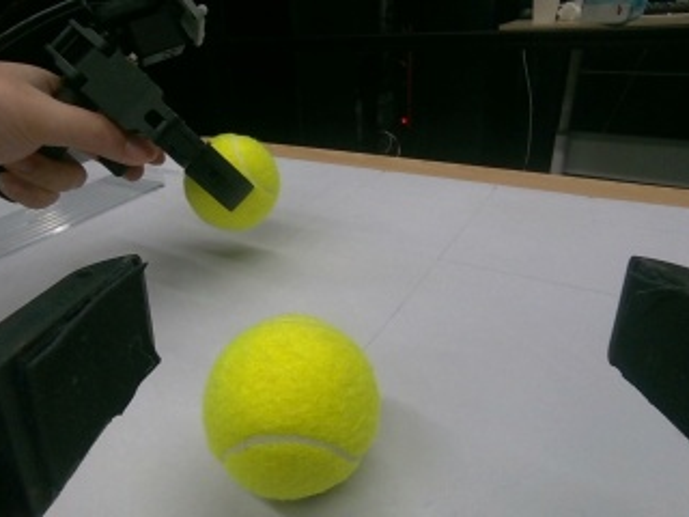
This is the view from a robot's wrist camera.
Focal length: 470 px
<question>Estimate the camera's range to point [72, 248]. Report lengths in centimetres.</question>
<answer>38.6 cm</answer>
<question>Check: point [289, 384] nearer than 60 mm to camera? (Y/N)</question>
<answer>N</answer>
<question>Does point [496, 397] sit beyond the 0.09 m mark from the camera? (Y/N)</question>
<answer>Y</answer>
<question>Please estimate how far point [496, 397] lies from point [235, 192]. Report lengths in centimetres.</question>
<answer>19.2 cm</answer>
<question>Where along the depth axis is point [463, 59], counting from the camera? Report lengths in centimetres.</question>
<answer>159.9 cm</answer>
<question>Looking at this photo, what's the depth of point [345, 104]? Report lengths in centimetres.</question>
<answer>151.4 cm</answer>
